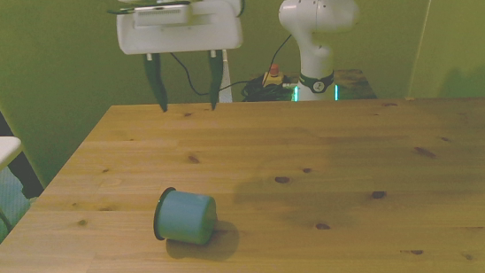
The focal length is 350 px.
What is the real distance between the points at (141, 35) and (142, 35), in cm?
0.2
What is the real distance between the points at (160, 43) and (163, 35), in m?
0.015
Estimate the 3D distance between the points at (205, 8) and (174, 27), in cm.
5.9
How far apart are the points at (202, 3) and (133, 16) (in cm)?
11.7
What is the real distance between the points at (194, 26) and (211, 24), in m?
0.027
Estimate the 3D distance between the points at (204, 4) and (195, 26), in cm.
3.5
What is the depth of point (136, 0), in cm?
53.0
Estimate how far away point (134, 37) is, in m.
0.561
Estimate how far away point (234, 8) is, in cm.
54.0
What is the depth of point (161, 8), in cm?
53.1
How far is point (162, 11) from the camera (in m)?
0.543
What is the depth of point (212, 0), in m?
0.528
